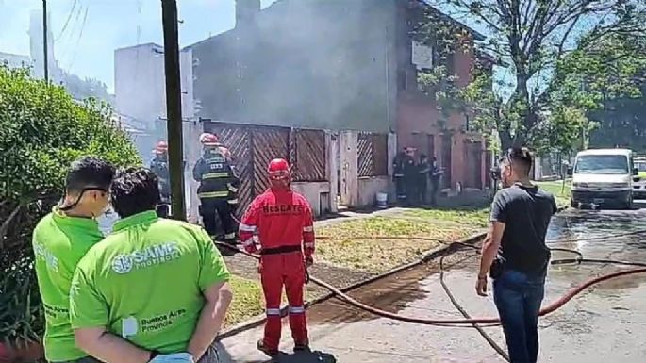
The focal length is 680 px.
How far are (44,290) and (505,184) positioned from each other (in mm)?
2925

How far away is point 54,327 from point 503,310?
2.81 m

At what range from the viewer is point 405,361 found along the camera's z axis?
5.68 m

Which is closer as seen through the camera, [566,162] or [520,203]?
[520,203]

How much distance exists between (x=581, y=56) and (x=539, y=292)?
18093mm

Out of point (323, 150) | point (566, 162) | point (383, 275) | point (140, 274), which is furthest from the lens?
point (566, 162)

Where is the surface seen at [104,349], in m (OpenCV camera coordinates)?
(-0.73, 0.56, 2.27)

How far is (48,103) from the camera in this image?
4.71 m

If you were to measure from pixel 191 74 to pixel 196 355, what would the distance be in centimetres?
2693

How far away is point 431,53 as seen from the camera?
82.6ft

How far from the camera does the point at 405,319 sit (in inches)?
271

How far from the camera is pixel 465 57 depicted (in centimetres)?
2744

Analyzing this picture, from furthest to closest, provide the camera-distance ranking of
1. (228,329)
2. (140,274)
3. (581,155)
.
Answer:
1. (581,155)
2. (228,329)
3. (140,274)

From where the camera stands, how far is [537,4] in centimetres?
2083

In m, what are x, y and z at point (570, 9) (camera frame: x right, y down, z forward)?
(7.71, -5.36, 21.14)

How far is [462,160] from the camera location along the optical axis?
94.9 ft

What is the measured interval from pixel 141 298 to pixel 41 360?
2.73 meters

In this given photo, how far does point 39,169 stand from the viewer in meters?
4.30

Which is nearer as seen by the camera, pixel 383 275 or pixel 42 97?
pixel 42 97

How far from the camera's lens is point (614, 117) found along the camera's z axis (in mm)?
51812

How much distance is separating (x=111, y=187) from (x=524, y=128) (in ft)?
63.3

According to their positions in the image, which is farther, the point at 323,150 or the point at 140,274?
the point at 323,150

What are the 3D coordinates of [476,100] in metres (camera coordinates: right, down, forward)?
(4.82, -2.54, 21.25)
